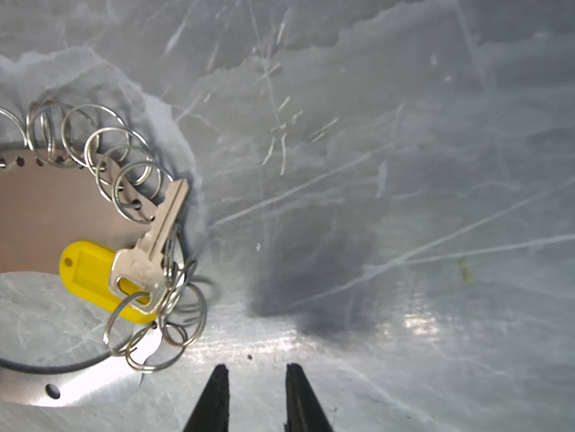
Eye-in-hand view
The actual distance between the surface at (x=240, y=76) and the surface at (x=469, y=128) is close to 7.5 cm.
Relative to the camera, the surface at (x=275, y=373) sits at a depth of 11.7 cm.
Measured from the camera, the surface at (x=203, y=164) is 10.3 cm away.
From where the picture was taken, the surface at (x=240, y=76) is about 9.6 cm away.
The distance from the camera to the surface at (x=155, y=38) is 9.6 cm.
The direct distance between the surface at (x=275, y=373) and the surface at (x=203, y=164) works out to 8.6 cm.
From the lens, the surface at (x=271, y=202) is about 10.4 cm away.
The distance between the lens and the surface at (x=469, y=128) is 9.4 cm.
